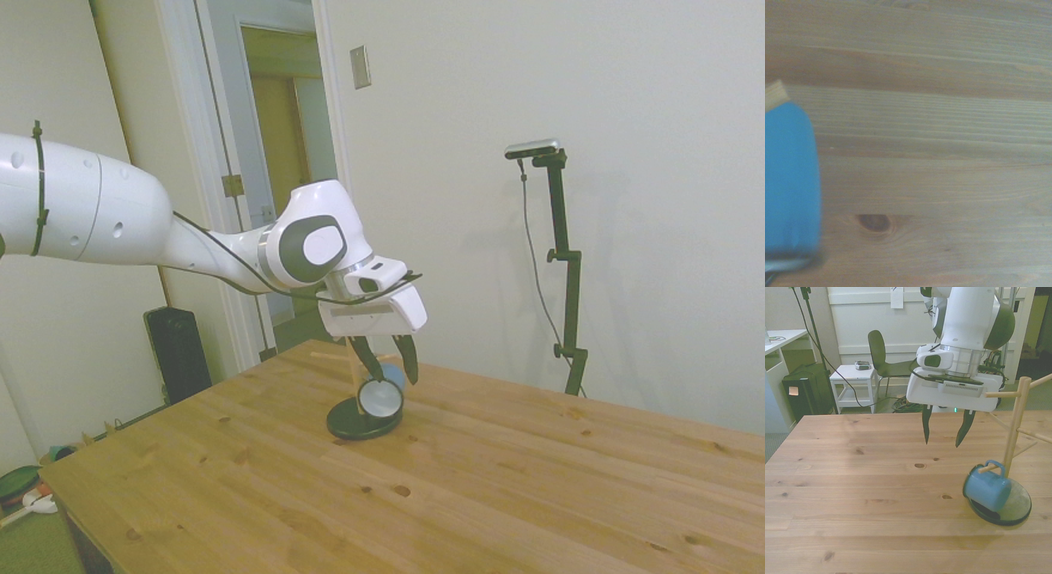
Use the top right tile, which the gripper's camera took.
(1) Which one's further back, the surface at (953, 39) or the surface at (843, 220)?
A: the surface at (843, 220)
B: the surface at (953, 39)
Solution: B
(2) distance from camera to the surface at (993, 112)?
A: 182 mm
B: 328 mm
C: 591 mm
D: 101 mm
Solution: B
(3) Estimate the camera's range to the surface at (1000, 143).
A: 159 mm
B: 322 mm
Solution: B
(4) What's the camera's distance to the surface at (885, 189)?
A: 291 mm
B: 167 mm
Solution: A
